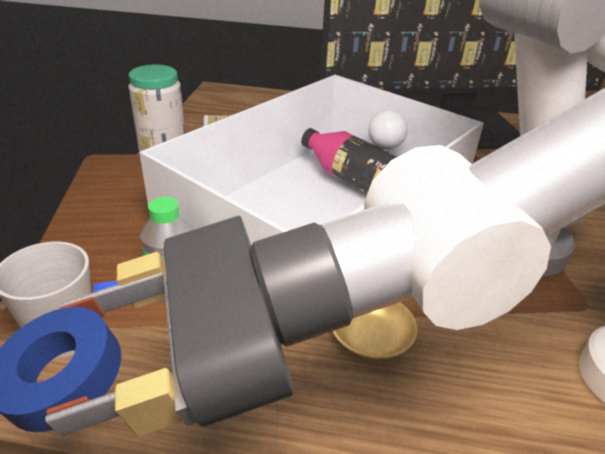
Question: dist the ball @ 388,129 to the bowl @ 380,333?
Answer: 300 millimetres

Question: Say the depth of the cup @ 43,278.
Answer: 512 millimetres

Question: Could you estimate how far the jar @ 156,104 is from the camera?
Answer: 763 millimetres

Question: In this picture, how far from the camera is the ball @ 388,129?
Answer: 705 millimetres

